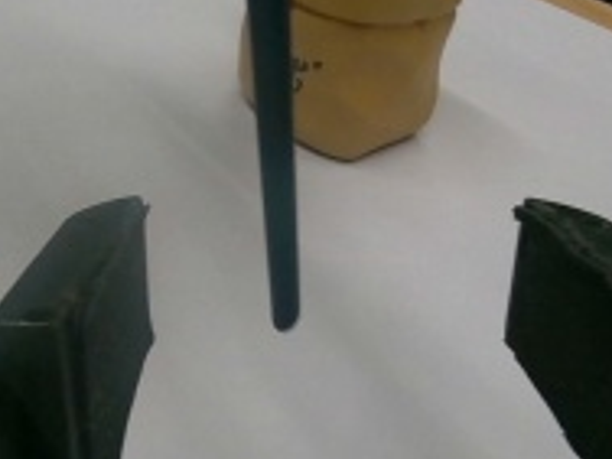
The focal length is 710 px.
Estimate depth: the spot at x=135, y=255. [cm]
9.1 cm or so.
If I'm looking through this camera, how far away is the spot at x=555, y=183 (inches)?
11.4 in or so.
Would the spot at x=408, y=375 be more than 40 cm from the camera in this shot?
no
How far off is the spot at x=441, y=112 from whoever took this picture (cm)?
Approximately 32.1 cm.
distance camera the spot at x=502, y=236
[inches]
I'd estimate 10.2 in.
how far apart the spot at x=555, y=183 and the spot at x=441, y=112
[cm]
Around 6.1 cm.
